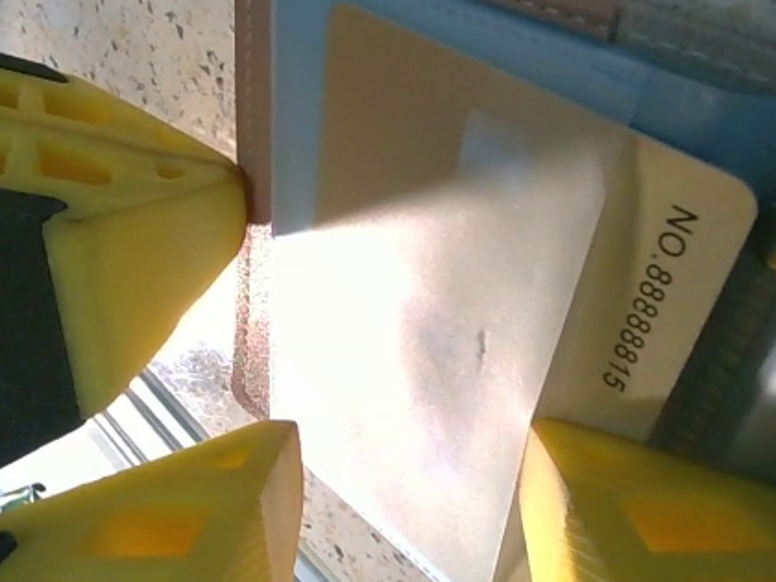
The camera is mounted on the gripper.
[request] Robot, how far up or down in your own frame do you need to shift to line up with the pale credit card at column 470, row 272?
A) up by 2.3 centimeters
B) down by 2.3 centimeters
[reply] A
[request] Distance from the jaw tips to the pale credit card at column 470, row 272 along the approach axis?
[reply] 0.7 centimeters
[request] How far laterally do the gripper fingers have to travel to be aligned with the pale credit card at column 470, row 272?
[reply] Right by 0.7 centimeters
